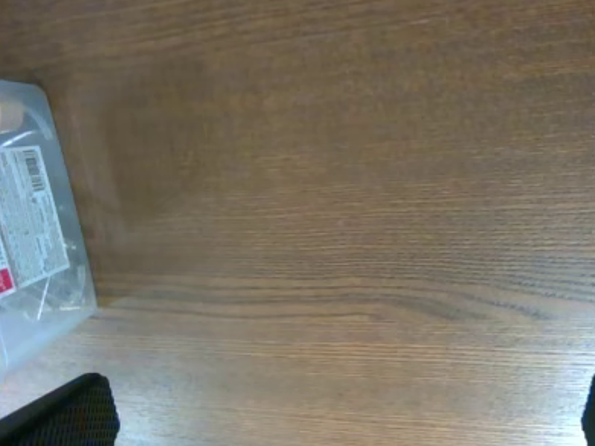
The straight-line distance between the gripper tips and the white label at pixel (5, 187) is 27 centimeters.
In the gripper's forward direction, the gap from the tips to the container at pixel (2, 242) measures 17 centimeters.
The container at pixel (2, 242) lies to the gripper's left.
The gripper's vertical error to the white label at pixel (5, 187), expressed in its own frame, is 3 centimeters down.
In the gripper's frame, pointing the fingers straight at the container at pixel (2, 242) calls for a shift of 19 centimeters left and 5 centimeters down.
